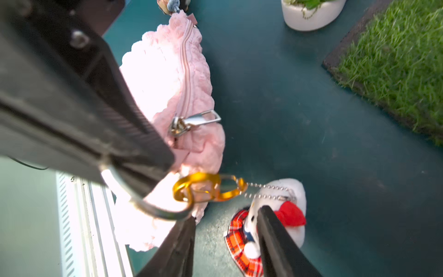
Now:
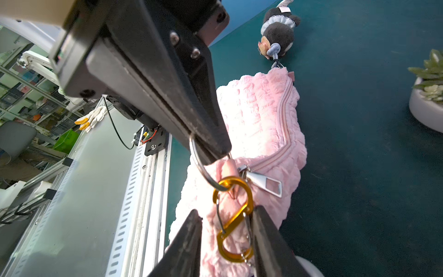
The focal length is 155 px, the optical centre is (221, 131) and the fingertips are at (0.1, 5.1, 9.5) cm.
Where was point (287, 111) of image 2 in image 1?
[187, 48]
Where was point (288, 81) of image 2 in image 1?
[188, 22]
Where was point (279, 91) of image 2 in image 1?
[180, 34]
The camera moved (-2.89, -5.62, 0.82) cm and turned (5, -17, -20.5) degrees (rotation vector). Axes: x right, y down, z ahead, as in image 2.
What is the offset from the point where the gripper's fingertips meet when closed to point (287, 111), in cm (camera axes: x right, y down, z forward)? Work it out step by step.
In image 1: (187, 48)
Lens distortion: small, but non-square pixels can throw off triangulation
Depth ≈ 20.4 cm
Right of the camera = (x - centre x) · depth / focal length = (287 - 221) · 20.4 / 155 = 8.7 cm
Down from the camera = (y - centre y) · depth / focal length = (111 - 131) · 20.4 / 155 = -2.6 cm
From the fingertips = (right, down, depth) - fingertips = (8.7, -2.6, 20.4) - (0.1, 5.1, 9.5) = (8.6, -7.7, 10.9) cm
Between the fingers? no
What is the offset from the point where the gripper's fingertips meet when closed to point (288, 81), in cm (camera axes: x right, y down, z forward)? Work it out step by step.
In image 1: (188, 22)
Lens distortion: small, but non-square pixels can throw off triangulation
Depth ≈ 23.2 cm
Right of the camera ≈ 10.1 cm
Down from the camera ≈ -7.0 cm
From the fingertips = (right, down, depth) - fingertips = (10.1, -7.0, 23.2) - (0.1, 5.1, 9.5) = (10.0, -12.1, 13.7) cm
Between the fingers? no
